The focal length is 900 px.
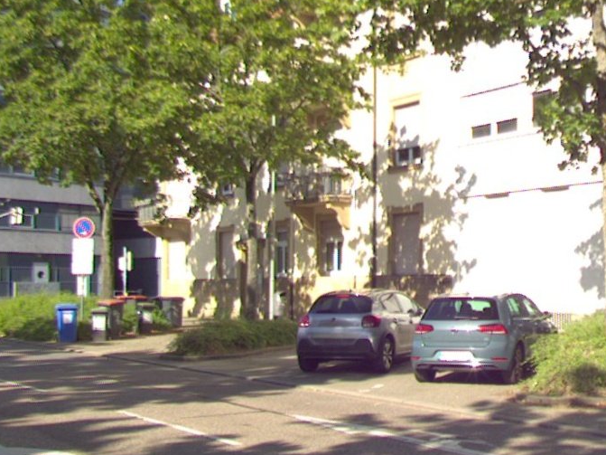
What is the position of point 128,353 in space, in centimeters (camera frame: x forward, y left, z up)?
(2339, 419, -305)

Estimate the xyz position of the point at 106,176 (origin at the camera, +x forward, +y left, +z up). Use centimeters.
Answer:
(3098, 617, 157)

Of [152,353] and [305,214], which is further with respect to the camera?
[305,214]

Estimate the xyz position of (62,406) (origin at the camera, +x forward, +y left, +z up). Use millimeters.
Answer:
(12521, 3067, -2288)

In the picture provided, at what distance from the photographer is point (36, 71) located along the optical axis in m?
31.2

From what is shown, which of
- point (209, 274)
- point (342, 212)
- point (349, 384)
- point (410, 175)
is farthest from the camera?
point (209, 274)

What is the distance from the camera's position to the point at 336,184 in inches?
1191

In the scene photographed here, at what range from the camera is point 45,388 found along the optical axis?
15433mm

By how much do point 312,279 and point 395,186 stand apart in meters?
5.46

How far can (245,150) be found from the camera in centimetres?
2434

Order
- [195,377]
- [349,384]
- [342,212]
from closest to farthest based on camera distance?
[349,384], [195,377], [342,212]

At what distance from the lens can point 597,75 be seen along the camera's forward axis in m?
13.2

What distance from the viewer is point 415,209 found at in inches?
1097

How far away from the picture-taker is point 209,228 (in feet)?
131

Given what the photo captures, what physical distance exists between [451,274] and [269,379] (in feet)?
36.4

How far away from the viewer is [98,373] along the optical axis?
18.4 m

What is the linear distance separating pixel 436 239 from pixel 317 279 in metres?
6.45

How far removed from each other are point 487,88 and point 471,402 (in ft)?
48.1

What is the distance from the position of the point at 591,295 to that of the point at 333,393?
33.8ft

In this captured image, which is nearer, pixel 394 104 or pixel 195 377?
pixel 195 377

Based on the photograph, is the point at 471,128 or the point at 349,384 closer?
the point at 349,384

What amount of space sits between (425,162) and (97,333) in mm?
10628

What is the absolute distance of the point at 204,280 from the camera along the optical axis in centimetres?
4020
